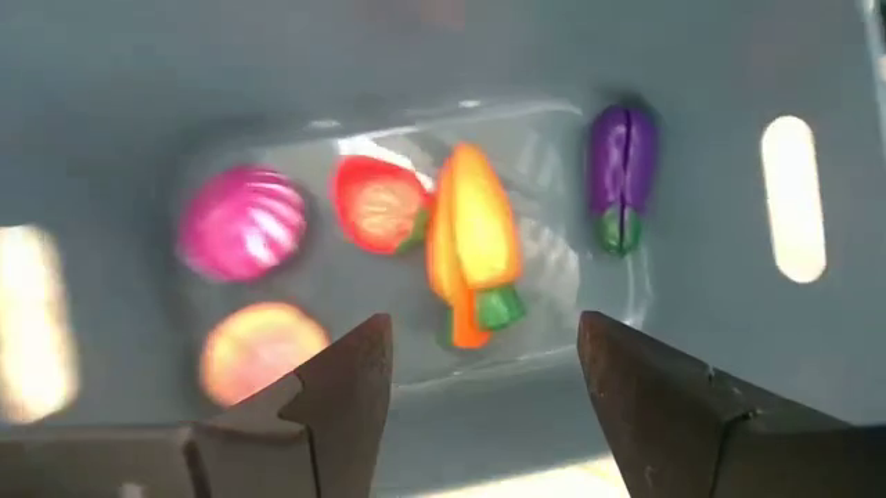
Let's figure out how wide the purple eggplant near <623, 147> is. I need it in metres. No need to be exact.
Probably around 0.03 m.
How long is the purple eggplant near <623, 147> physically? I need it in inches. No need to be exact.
around 3 in
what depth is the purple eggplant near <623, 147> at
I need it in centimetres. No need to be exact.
The purple eggplant near <623, 147> sits about 22 cm away.
